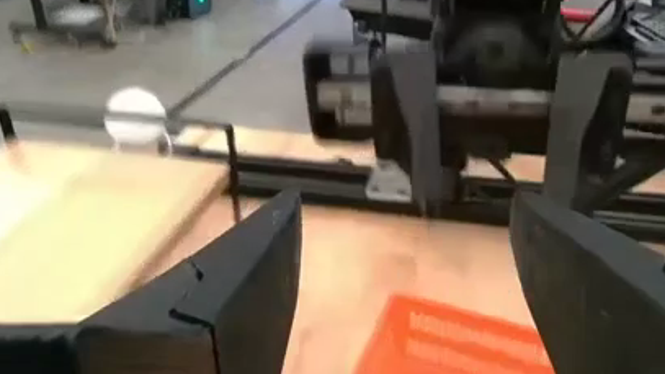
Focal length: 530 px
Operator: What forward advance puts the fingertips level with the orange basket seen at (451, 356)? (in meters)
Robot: approximately 0.219 m
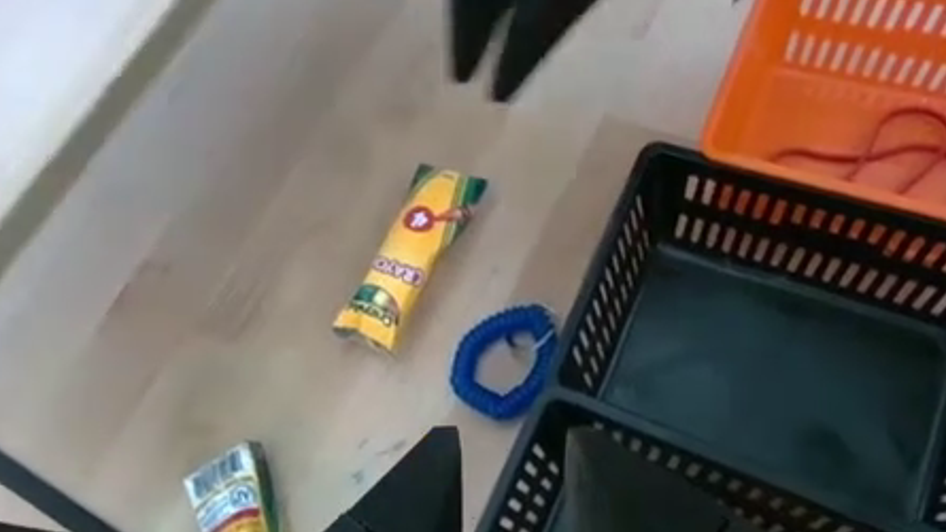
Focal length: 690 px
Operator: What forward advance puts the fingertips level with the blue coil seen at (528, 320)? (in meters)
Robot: approximately 0.190 m
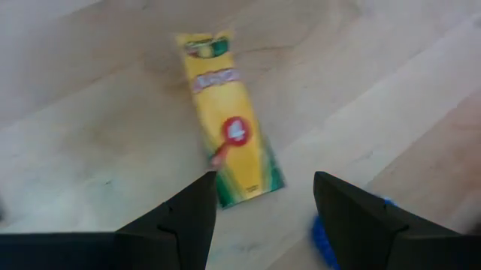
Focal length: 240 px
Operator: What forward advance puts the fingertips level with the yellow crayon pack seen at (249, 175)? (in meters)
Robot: approximately 0.010 m
